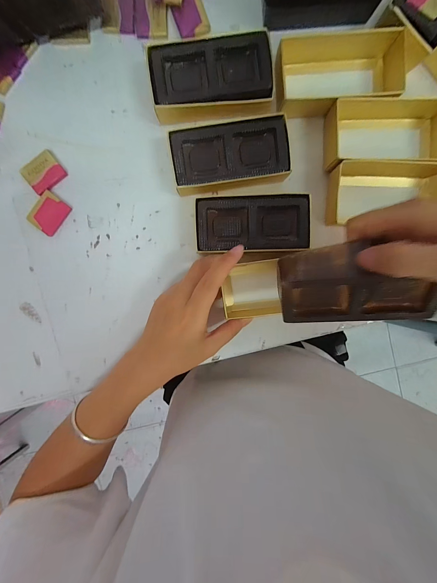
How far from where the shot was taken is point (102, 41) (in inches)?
10.10

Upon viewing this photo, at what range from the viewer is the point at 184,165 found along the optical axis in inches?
9.44

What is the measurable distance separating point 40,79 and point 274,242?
0.994 feet

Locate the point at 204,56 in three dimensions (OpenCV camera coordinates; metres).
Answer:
(-0.013, -0.220, 0.229)

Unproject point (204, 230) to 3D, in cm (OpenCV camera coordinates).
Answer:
(-1.4, -6.2, 24.6)

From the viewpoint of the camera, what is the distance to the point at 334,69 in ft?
0.871

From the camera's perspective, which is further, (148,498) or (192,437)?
(192,437)

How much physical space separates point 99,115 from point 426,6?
32.5 cm

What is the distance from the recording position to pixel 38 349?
286mm

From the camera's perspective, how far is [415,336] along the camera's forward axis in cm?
101.6

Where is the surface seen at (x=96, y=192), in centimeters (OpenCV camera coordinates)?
(-13.4, -10.9, 26.9)

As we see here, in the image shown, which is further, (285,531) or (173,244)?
(173,244)

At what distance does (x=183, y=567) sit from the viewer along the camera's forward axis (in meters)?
0.153

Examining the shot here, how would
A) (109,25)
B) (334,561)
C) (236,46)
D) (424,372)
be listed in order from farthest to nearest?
(424,372)
(109,25)
(236,46)
(334,561)

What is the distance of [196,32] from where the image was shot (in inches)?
9.86

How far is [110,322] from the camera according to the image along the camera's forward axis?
28.4 cm

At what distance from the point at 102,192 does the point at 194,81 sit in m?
0.144

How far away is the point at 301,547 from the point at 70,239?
1.083 ft

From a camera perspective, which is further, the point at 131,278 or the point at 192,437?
the point at 131,278

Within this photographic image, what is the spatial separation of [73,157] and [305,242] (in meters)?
0.264

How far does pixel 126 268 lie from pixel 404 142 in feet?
1.104

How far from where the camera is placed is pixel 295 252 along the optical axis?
7.45 inches

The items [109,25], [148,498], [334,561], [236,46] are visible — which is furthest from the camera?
[109,25]
